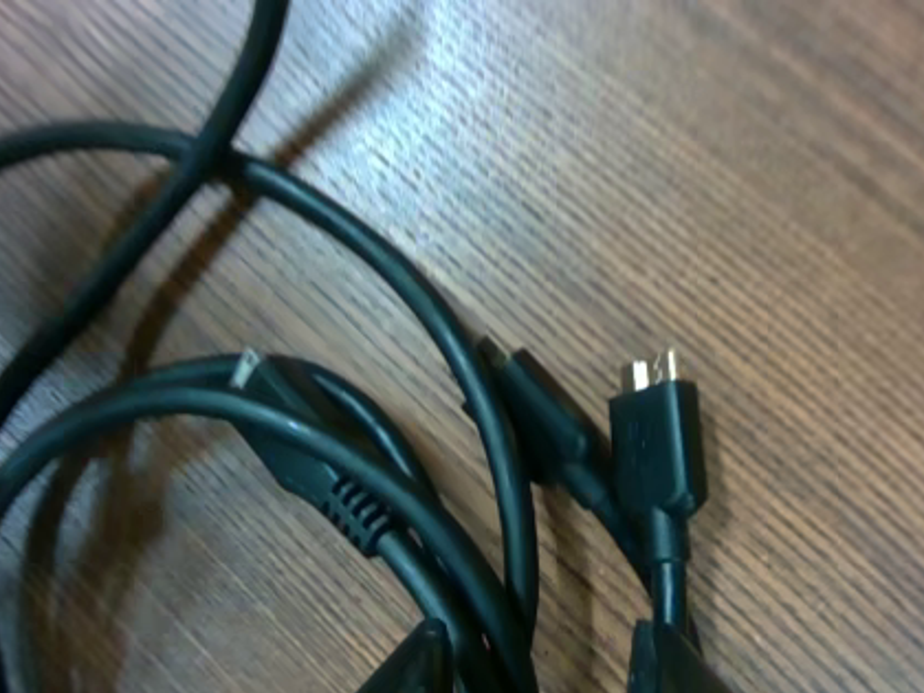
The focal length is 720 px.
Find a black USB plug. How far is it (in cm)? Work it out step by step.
Pixel: (656, 430)
Endpoints: (617, 494), (705, 488)
Apparent size = √((705 − 617)² + (494 − 488)²) = 88 px
Actual size ≈ 1.4 cm
Depth = focal length × actual size ÷ apparent size = 720 × 1.4 ÷ 88 = 11.5 cm
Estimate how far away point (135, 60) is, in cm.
14.3
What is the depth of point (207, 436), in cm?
13.7
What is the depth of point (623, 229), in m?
0.129
